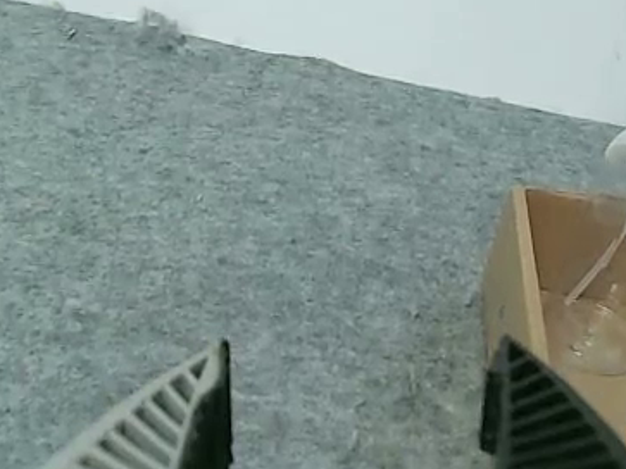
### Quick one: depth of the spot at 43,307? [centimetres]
About 27.5 cm from the camera.

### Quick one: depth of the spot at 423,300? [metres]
I'd say 0.297 m.

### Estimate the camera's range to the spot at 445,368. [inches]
I'd estimate 10.8 in.

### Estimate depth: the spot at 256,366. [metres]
0.265 m or so.

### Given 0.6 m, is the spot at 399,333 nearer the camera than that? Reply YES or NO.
YES.

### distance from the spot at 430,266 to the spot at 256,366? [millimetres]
approx 88 mm

